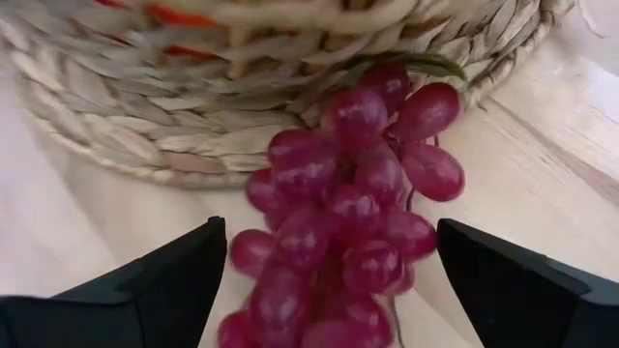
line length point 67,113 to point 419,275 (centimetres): 20
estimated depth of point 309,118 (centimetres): 15
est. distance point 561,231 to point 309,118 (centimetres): 12
